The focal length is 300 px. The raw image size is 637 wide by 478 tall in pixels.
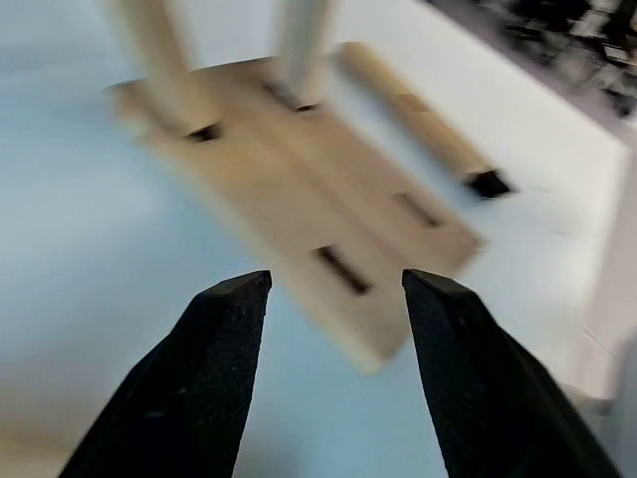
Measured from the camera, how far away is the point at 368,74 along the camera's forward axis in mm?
323

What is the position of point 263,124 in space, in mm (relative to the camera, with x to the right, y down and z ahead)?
(-45, -94, 213)

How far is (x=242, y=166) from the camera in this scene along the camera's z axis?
18.9 centimetres

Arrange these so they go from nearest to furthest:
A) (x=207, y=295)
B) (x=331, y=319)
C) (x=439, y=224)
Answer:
1. (x=207, y=295)
2. (x=331, y=319)
3. (x=439, y=224)

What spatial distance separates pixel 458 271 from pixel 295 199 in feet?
0.373

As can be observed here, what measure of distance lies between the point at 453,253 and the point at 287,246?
0.112m

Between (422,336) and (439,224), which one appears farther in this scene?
(439,224)

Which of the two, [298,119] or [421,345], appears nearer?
[421,345]

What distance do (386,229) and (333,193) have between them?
4.2 centimetres

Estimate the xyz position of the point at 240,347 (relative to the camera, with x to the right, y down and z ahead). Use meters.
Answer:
(-0.022, 0.022, 0.076)

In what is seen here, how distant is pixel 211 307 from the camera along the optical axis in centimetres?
6.8

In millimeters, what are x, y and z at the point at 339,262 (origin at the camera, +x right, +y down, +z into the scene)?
(7, 2, 173)

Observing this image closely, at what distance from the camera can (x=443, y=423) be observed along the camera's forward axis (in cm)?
7.1

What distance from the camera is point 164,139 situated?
0.599 feet

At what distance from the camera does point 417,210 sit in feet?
0.706

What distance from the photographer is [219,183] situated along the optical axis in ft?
0.584

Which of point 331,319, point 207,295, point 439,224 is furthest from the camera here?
point 439,224

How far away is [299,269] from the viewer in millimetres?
163

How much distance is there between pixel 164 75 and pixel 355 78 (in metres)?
0.218

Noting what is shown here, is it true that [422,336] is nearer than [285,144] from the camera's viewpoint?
Yes

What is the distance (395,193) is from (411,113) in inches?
5.19

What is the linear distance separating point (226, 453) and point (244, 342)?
0.96 inches

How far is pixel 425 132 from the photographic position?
298 millimetres
